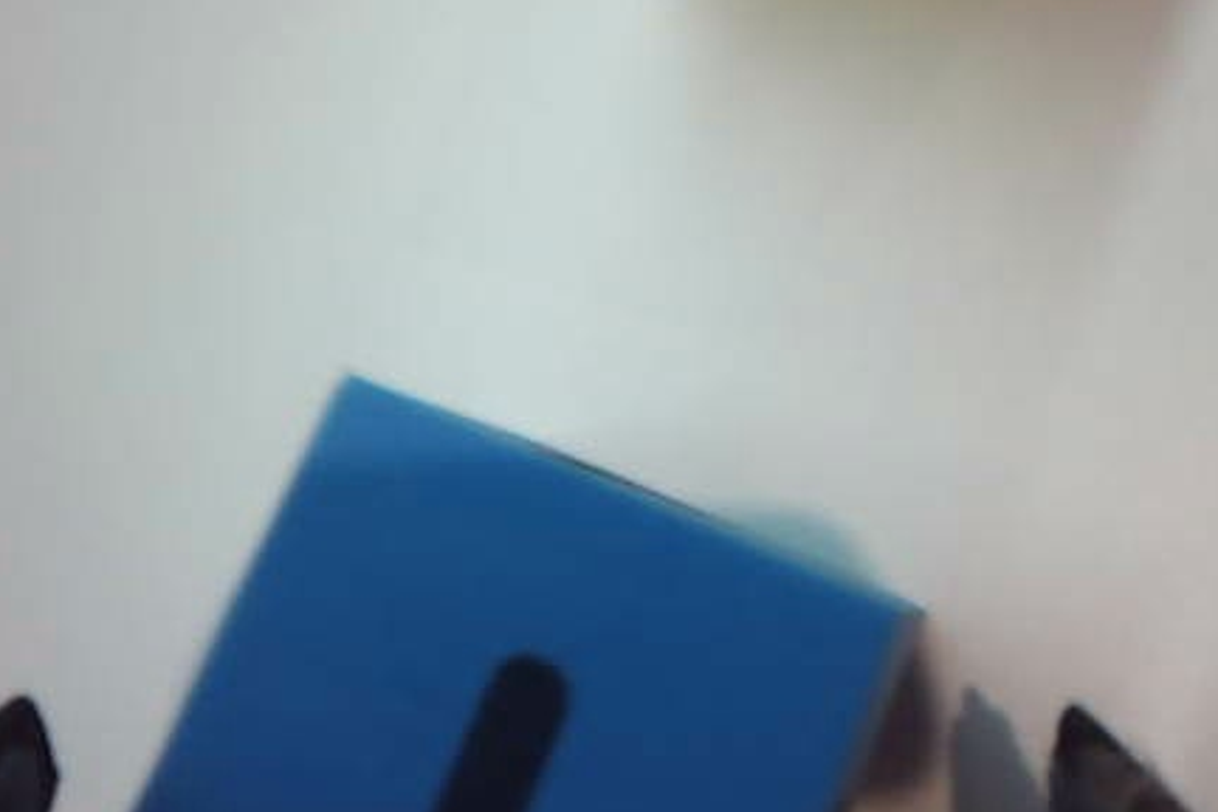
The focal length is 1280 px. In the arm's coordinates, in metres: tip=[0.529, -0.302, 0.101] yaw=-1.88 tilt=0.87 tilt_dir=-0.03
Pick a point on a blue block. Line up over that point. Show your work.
Blue block: at (517, 706)
Spot straight below the gripper: (545, 752)
Offset right in the picture ≈ -0.002 m
Offset up in the picture ≈ 0.004 m
Picture right, in the arm's axes = (cos(yaw), sin(yaw)) = (cos(-1.88), sin(-1.88)) = (-0.304, -0.953)
Picture up, in the arm's axes = (-sin(yaw), cos(yaw)) = (0.953, -0.304)
Move = offset right * picture right + offset up * picture up = -0.002 * (-0.304, -0.953) + 0.004 * (0.953, -0.304) = (0.004, 0.001) m
Target = tip + move = (0.529, -0.302) + (0.004, 0.001) = (0.533, -0.301) m
Distance to move = sqrt(0.004^2 + 0.001^2) = 0.004 m
Already lined up (within 0.02 m)? 0.004 < 0.02, so yes
